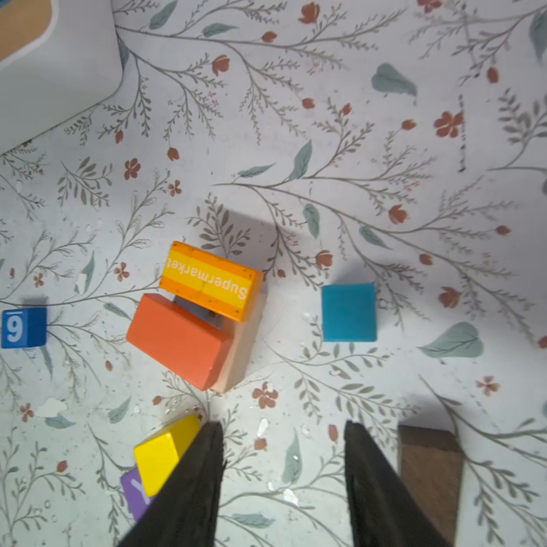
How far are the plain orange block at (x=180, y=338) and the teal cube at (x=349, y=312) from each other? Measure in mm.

97

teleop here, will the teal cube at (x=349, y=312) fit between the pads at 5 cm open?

Yes.

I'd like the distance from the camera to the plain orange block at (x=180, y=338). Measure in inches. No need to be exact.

7

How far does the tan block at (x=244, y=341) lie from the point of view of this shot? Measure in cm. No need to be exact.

19

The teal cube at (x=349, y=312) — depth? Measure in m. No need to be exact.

0.17

